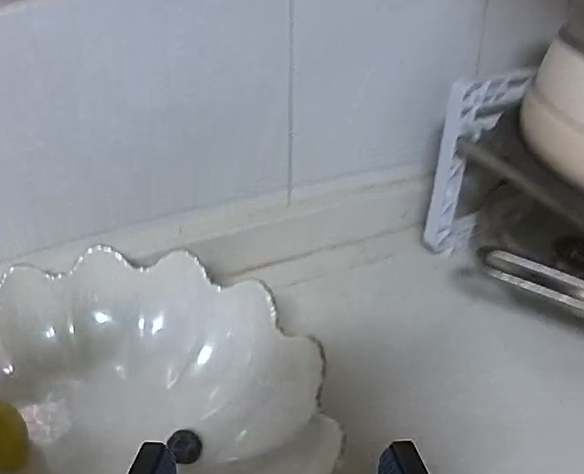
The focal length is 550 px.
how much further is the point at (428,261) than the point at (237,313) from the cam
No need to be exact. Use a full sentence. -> How much farther the point at (428,261) is than the point at (237,313) from the camera: 140 mm.
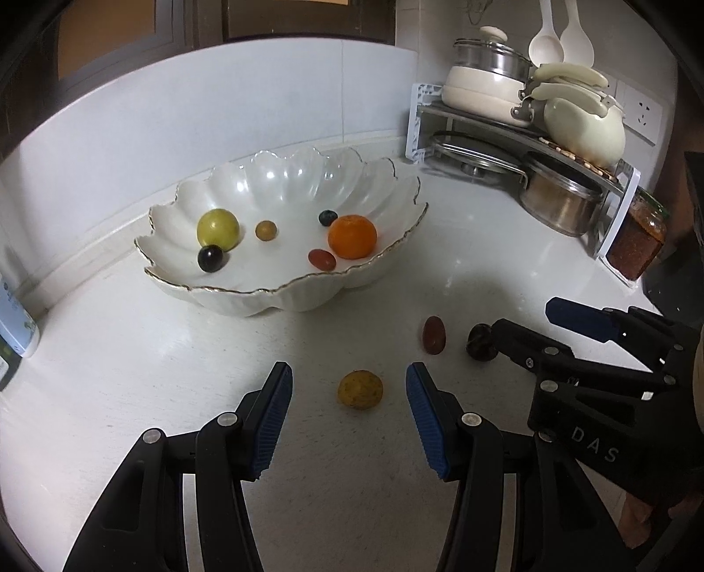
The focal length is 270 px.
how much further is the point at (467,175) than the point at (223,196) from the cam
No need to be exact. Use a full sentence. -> How much farther the point at (467,175) is than the point at (223,196) from the camera: 161 mm.
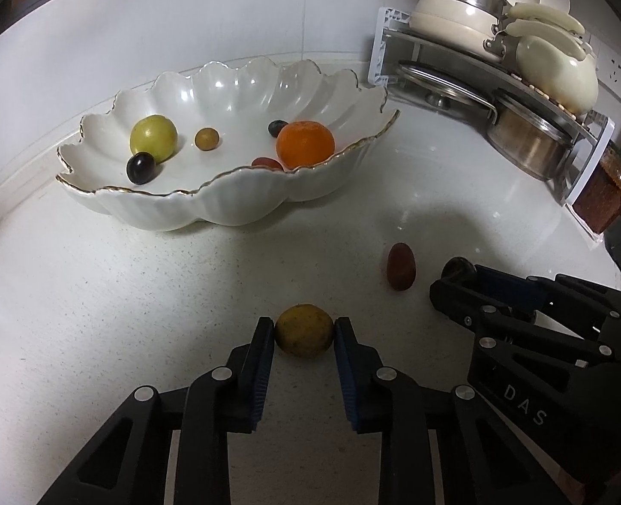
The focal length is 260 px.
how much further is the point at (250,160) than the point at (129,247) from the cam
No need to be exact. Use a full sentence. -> How much farther the point at (250,160) is than the point at (129,247) from the camera: 56 mm.
